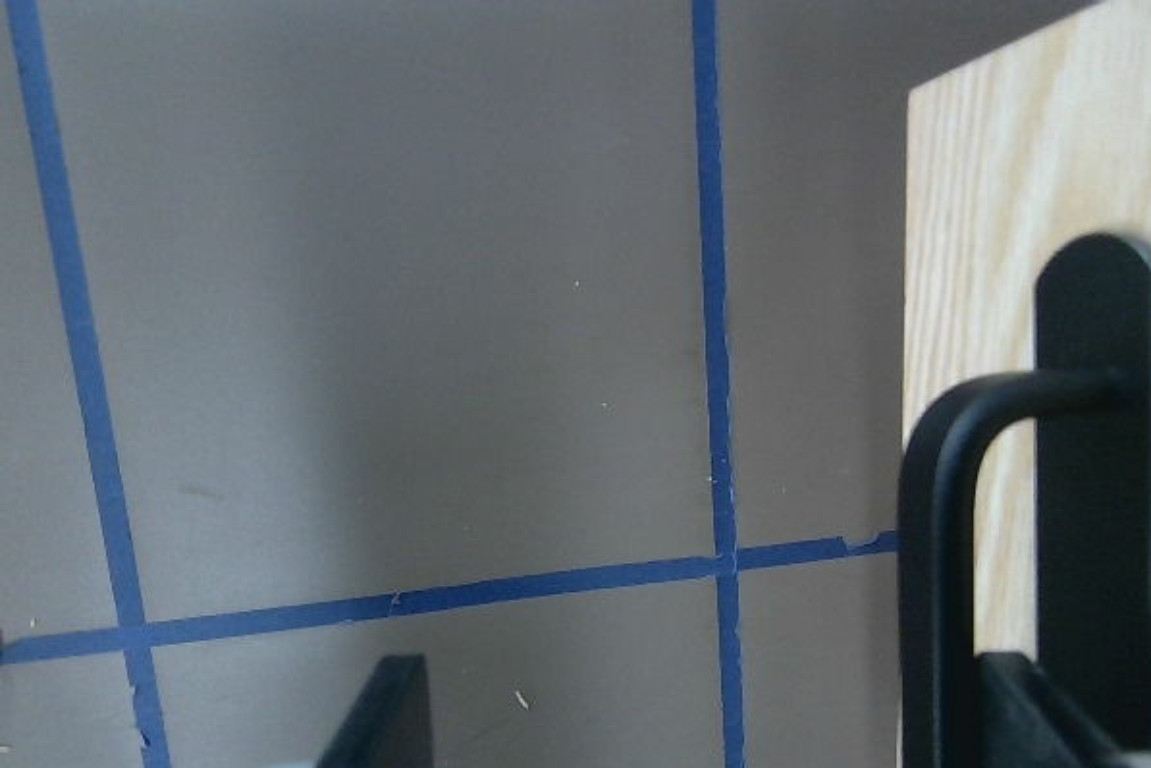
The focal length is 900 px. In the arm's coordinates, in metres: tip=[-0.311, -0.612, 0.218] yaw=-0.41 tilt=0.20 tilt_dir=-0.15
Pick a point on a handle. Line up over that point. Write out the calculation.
Handle: at (936, 639)
Spot straight below the gripper: (570, 477)
Offset right in the image ~ 0.029 m
Offset up in the image ~ 0.015 m (measured parallel to the ground, though from here the point appears below the landing spot)
Image right, in the arm's axes = (cos(yaw), sin(yaw)) = (cos(-0.41), sin(-0.41)) = (0.917, -0.399)
Image up, in the arm's axes = (-sin(yaw), cos(yaw)) = (0.399, 0.917)
Move = offset right * image right + offset up * image up = 0.029 * (0.917, -0.399) + 0.015 * (0.399, 0.917) = (0.033, 0.002) m
Target = tip + move = (-0.311, -0.612) + (0.033, 0.002) = (-0.278, -0.610) m
Length of the move = sqrt(0.033**2 + 0.002**2) = 0.033 m
Already lined up (within 0.02 m)? 0.033 >= 0.02, so no
